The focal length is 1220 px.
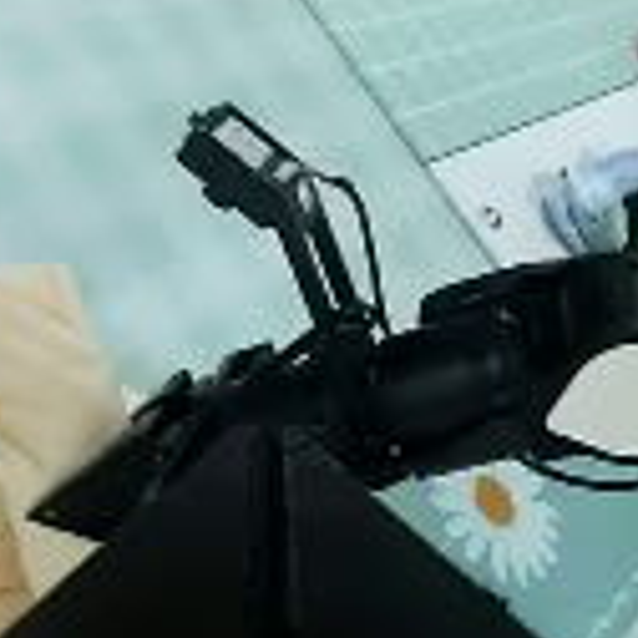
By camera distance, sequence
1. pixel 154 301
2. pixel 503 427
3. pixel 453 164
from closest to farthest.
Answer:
pixel 503 427 < pixel 154 301 < pixel 453 164

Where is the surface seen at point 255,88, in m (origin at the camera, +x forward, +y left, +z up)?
(0.916, 0.048, 0.175)

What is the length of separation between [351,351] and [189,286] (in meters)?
0.295

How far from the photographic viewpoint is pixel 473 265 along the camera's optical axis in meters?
0.979

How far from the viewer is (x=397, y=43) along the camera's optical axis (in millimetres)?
1070

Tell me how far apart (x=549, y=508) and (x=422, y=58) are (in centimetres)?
42.1

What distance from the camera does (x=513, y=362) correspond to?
0.479 m

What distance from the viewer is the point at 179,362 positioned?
73.6 centimetres

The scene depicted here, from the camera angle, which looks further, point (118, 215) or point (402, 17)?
point (402, 17)

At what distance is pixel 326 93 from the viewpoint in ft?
3.173

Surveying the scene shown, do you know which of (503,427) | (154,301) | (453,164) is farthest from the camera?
(453,164)

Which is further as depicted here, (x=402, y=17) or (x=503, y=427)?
(x=402, y=17)

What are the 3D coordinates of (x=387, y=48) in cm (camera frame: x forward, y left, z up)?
(105.8, -6.0, 23.7)

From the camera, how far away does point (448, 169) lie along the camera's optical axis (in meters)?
1.023

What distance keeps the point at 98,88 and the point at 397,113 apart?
0.297 meters

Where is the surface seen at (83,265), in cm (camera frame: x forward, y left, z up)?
(72.5, 14.1, 3.2)

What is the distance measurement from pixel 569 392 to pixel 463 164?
0.589 meters

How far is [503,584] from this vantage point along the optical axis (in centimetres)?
83.5

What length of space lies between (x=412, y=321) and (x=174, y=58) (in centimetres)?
25.9

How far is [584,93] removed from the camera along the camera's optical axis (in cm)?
124.3

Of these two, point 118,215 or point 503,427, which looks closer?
point 503,427

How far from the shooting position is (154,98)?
0.839 meters

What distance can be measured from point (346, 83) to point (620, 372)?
0.572 metres
